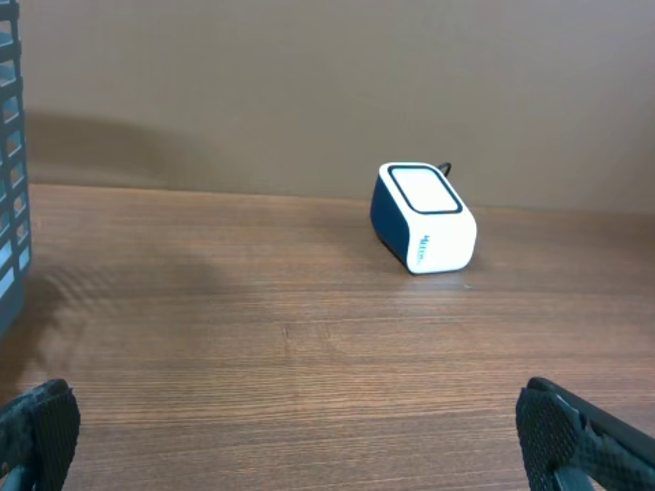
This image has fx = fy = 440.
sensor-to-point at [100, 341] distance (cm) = 34
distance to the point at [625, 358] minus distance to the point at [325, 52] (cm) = -13
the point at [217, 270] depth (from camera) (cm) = 45
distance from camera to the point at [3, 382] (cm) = 29
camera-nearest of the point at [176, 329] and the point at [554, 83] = point at [176, 329]
